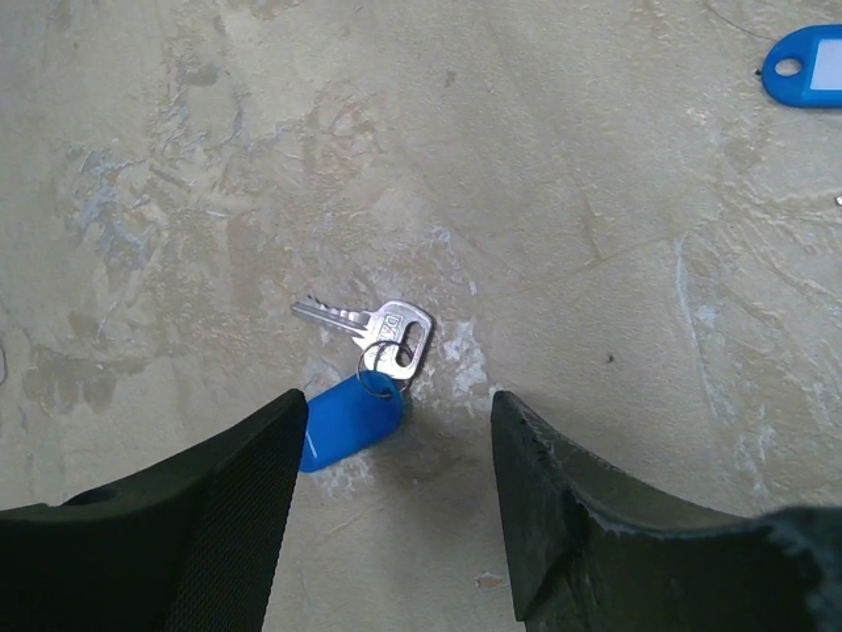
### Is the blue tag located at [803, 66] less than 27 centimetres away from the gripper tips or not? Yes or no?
yes

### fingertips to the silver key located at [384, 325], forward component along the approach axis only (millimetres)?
about 31 millimetres

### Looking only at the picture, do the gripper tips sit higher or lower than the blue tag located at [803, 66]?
lower

